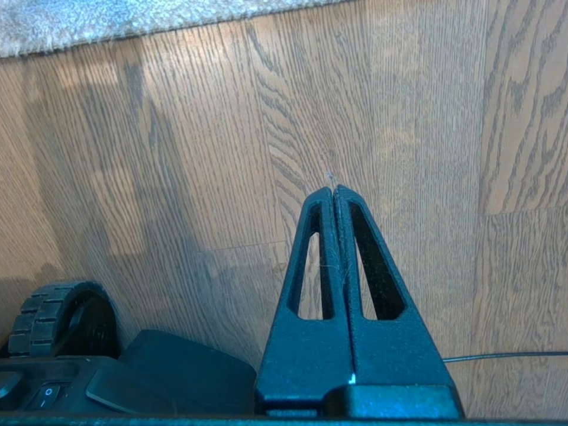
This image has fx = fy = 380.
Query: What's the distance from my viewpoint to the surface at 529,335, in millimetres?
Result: 545 mm
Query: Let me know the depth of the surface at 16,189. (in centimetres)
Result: 50.0 cm
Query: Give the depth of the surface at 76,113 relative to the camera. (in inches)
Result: 17.9 in
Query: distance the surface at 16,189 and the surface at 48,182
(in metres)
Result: 0.045 m
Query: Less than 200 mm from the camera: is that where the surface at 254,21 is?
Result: No
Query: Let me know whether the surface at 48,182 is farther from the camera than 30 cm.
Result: Yes
